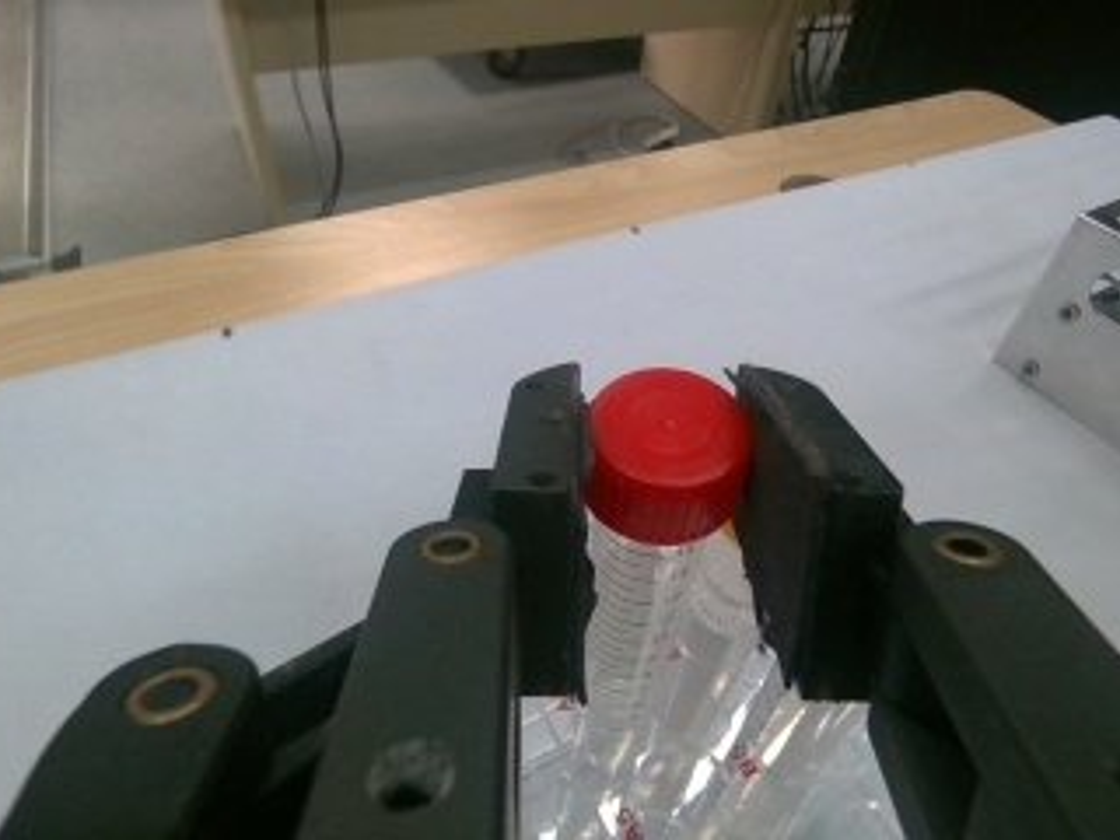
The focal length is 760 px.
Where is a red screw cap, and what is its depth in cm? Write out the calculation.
Pixel: (670, 432)
Edge pixels: (665, 544), (672, 373)
Span in the image = √((672 - 665)² + (544 - 373)²) = 171 px
Actual span ≈ 2.2 cm
Distance = focal length × actual span / span in the image = 760 × 2.2 / 171 = 9.8 cm
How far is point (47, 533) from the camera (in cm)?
23.9
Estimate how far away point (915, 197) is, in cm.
43.4
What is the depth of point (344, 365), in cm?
30.4
